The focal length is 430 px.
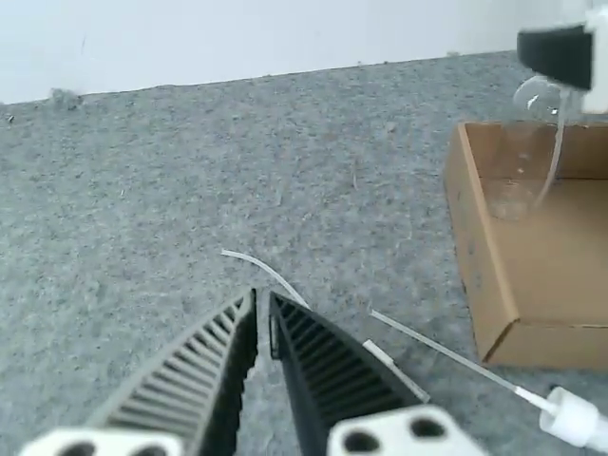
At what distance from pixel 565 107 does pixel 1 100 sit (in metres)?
0.503

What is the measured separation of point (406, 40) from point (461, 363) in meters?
0.336

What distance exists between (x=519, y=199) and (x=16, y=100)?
0.483m

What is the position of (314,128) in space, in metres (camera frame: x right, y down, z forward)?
(0.010, -0.094, 0.386)

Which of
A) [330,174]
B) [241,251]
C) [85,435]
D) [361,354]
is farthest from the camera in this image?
[330,174]

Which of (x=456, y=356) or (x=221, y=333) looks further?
(x=456, y=356)

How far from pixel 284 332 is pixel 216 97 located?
0.365 metres

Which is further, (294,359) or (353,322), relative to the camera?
(353,322)

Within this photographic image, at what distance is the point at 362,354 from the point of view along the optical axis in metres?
0.100

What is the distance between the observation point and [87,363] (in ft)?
0.830

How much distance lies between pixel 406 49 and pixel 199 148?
0.789ft

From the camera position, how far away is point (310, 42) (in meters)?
0.431

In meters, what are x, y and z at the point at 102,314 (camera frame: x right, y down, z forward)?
(-0.128, 0.052, 0.274)

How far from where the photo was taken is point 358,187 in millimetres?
333

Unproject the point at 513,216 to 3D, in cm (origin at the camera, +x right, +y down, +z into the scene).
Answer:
(14.8, -1.2, 30.3)

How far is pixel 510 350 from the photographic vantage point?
214 millimetres

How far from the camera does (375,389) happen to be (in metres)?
0.089

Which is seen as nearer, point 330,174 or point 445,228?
point 445,228

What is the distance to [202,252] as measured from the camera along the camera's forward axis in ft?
0.986

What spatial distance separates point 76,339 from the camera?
26.4 centimetres

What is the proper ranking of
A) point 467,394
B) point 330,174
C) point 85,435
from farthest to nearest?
point 330,174, point 467,394, point 85,435

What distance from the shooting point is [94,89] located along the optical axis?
44.3 centimetres

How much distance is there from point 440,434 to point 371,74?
1.374ft
